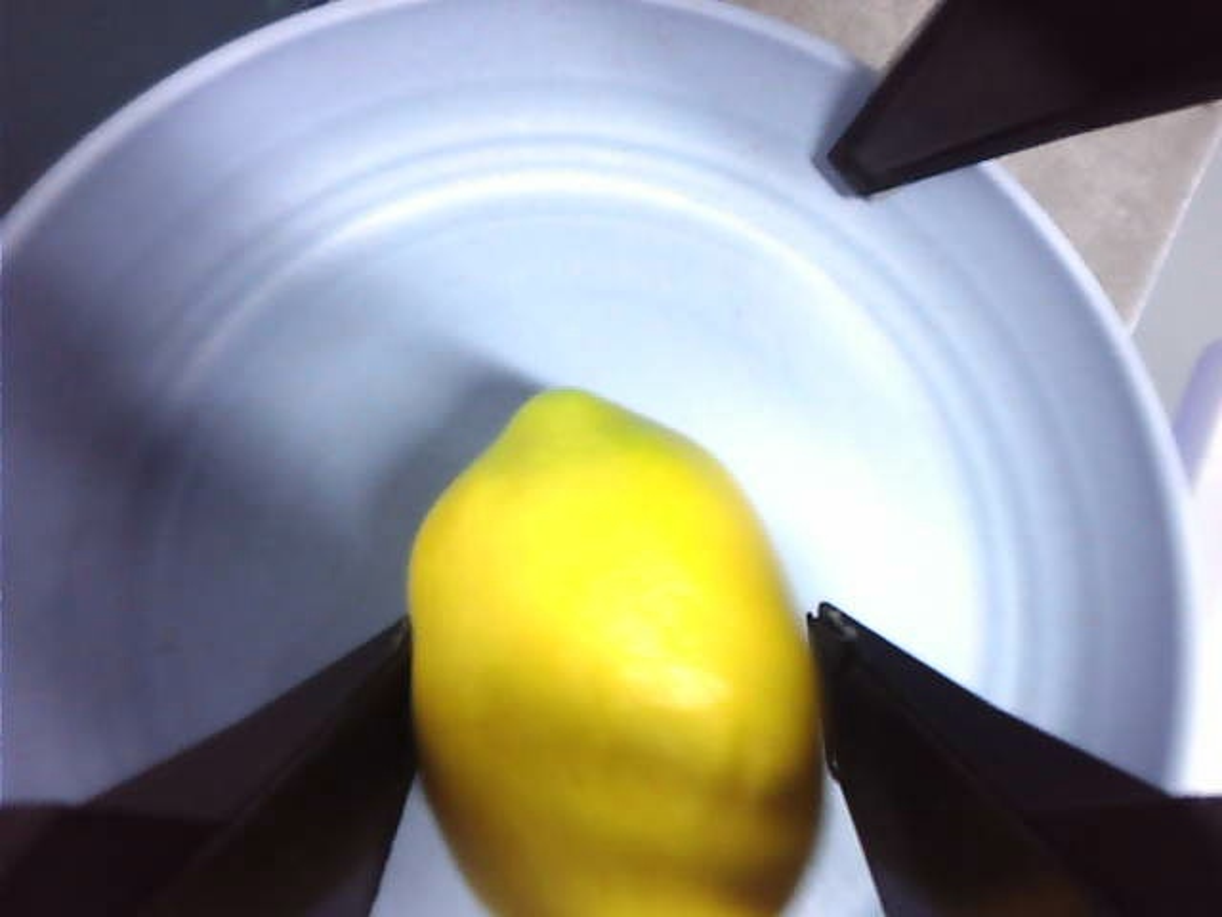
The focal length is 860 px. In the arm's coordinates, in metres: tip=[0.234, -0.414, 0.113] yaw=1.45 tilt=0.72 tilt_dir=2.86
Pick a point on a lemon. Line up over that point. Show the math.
Lemon: at (611, 660)
Going straight down, the gripper lands at: (625, 635)
Offset right in the image ≈ -0.006 m
Offset up in the image ≈ -0.008 m
Image right, in the arm's axes = (cos(yaw), sin(yaw)) = (cos(1.45), sin(1.45)) = (0.121, 0.993)
Image up, in the arm's axes = (-sin(yaw), cos(yaw)) = (-0.993, 0.121)
Move = offset right × image right + offset up × image up = -0.006 × (0.121, 0.993) + (-0.008) × (-0.993, 0.121) = (0.007, -0.007) m
Goal = tip + move = (0.234, -0.414) + (0.007, -0.007) = (0.241, -0.421) m
Length of the move = √(0.007² + (-0.007)²) = 0.010 m
Lined up before moving (within 0.02 m)? 0.010 < 0.02, so yes
